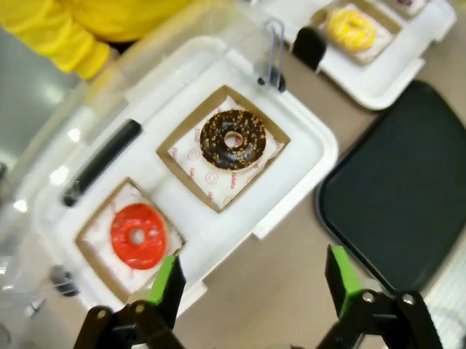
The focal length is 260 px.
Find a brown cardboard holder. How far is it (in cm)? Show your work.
Pixel: (219, 96)
Endpoints: (185, 185), (260, 110)
Size in the image = √((260 − 185)² + (185 − 110)²) = 106 px
Real size ≈ 15.1 cm
Distance from the camera = focal length × real size / size in the image = 260 × 15.1 / 106 = 37.0 cm
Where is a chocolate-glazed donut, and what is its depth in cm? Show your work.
Pixel: (242, 123)
Endpoints: (200, 140), (265, 140)
Size in the image = 265 − 200 = 65 px
Real size ≈ 8.9 cm
Distance from the camera = focal length × real size / size in the image = 260 × 8.9 / 65 = 35.6 cm
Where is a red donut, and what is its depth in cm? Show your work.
Pixel: (138, 218)
Endpoints: (133, 203), (144, 269)
Size in the image = √((144 − 133)² + (269 − 203)²) = 67 px
Real size ≈ 9.2 cm
Distance from the camera = focal length × real size / size in the image = 260 × 9.2 / 67 = 35.7 cm
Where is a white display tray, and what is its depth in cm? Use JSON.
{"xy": [376, 83], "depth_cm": 38.2}
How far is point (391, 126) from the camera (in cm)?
37.7
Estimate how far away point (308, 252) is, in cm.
36.5
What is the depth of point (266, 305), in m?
0.358
